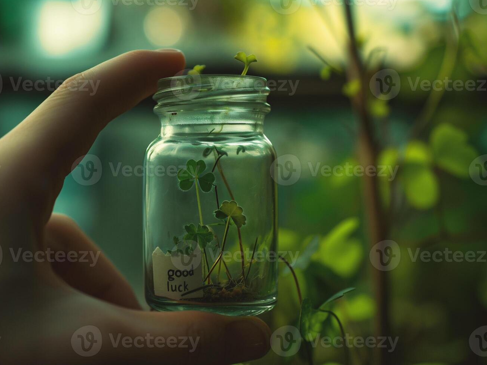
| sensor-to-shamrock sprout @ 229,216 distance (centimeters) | 20.7 |
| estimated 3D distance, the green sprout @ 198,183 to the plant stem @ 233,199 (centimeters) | 1.5 |
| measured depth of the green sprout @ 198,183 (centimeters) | 21.4 |
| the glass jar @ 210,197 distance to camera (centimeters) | 22.4 |
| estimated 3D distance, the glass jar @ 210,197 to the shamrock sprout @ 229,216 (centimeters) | 1.9 |
